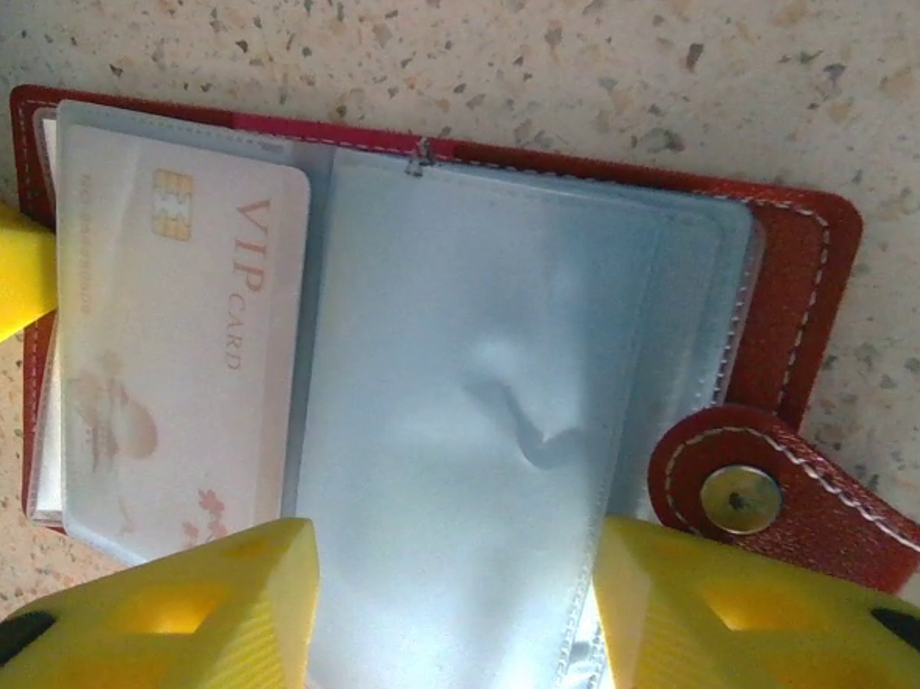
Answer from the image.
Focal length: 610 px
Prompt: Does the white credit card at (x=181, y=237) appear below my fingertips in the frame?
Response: Nope.

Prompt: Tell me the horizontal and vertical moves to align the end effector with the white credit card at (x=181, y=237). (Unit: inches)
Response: 1.9 inches to the left, 1.5 inches up.

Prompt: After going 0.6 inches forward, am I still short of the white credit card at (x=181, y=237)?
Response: Yep.

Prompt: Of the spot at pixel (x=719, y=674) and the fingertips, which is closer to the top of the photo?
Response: The fingertips.

